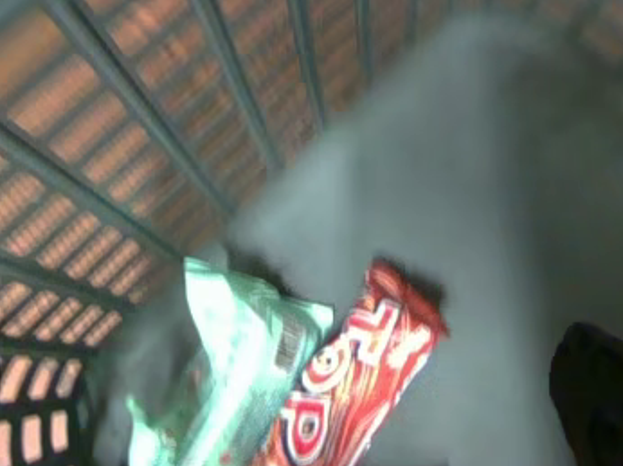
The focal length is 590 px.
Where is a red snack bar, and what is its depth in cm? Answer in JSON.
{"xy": [364, 366], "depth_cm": 28.3}
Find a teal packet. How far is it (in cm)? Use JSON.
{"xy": [263, 330], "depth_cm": 28.4}
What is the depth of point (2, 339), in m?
0.241
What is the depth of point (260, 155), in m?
0.297
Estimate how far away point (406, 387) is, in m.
0.298
